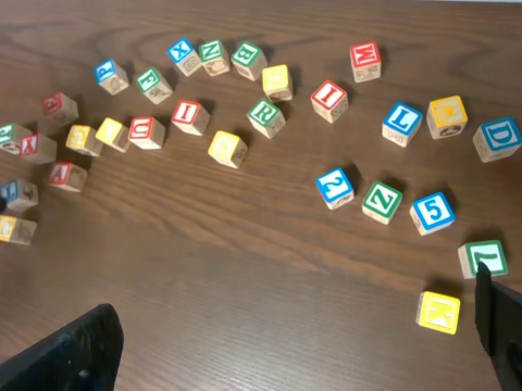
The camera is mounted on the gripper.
If only the right half of the picture were blacked out, would the blue-faced cube seen at <432, 212> be mostly blacked out too?
Answer:
yes
Seen from the wrist camera, if the gripper carried a box over to the blue-faced cube seen at <432, 212>, which way would the gripper move, right or left?
Answer:
right
If you index the photo as a matrix with rows counted from the top, does the blue-faced cube seen at <432, 212> sit in an earlier row than the yellow block seen at <438, 307>?
Answer:
yes
In a NumPy image array indexed as img[row, col] with row 0 at the top, is the row index of the yellow block seen at <438, 307> smaller than that of the blue-faced cube seen at <432, 212>?
Answer:
no
